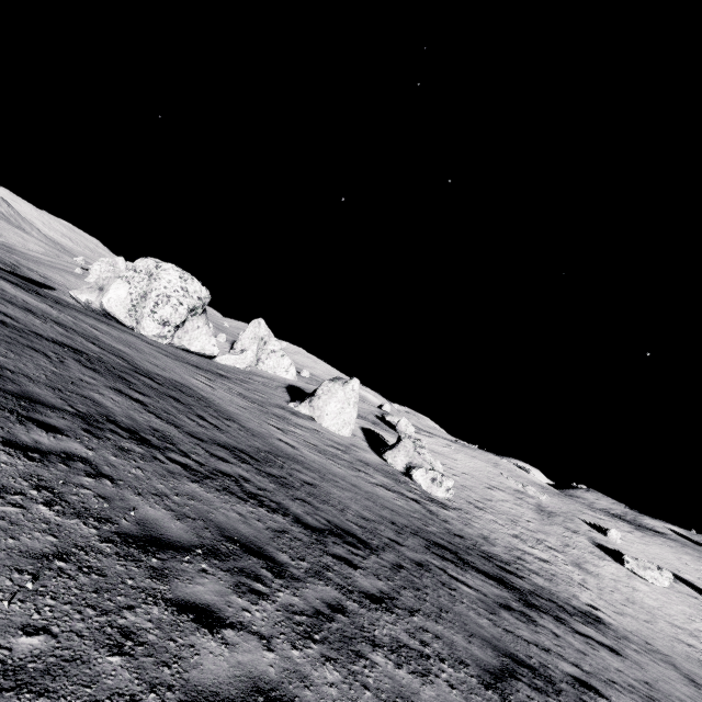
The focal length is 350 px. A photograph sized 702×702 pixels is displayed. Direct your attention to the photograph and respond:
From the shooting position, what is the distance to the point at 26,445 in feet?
15.4

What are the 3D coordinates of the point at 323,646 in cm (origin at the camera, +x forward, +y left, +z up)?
(413, 33, -348)

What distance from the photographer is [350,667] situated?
13.3 ft

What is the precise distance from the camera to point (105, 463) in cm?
543

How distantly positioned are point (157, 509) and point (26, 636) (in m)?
2.62

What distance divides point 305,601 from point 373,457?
70.2 feet

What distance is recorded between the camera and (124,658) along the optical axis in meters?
2.67

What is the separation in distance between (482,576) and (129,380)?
1395 centimetres

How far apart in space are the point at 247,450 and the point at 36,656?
9.34 meters

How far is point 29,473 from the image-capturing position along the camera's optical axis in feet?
13.6

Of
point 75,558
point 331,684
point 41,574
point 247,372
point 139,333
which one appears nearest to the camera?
point 41,574

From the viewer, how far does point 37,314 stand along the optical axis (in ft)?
47.9

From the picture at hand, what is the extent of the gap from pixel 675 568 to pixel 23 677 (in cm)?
5165

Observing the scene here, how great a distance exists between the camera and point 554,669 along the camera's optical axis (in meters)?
7.67

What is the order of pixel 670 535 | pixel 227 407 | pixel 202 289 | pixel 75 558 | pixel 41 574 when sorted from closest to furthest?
1. pixel 41 574
2. pixel 75 558
3. pixel 227 407
4. pixel 202 289
5. pixel 670 535

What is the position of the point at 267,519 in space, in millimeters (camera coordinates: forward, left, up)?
(6918, 1654, -3318)

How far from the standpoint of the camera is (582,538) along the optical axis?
1292 inches

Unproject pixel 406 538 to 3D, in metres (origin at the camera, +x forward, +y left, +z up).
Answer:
(11.73, -1.85, -6.25)

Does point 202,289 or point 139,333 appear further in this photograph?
point 202,289

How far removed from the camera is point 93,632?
2.73m

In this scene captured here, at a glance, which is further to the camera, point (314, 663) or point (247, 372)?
point (247, 372)

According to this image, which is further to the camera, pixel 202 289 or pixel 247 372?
pixel 247 372

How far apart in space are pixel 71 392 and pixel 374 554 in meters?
7.90
